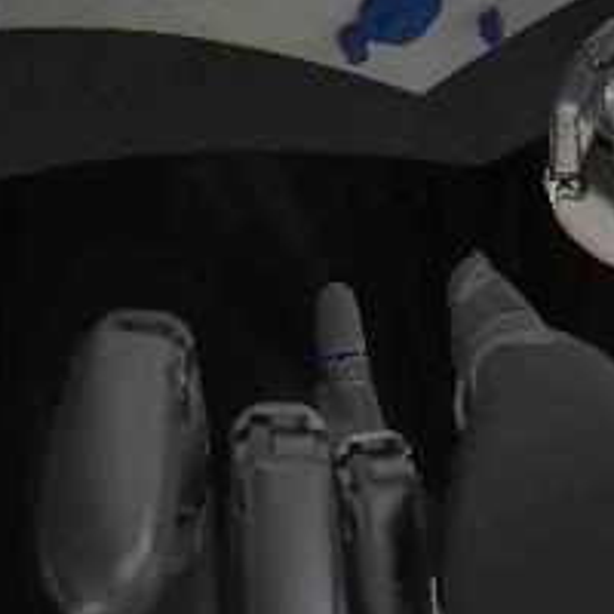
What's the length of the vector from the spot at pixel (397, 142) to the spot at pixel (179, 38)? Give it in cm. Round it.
37
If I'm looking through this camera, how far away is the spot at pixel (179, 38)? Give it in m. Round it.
0.25
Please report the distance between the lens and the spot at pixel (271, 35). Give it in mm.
274
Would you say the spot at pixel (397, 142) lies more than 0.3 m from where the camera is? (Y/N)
Y
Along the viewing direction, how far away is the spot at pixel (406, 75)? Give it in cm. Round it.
38
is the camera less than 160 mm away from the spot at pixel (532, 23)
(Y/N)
N
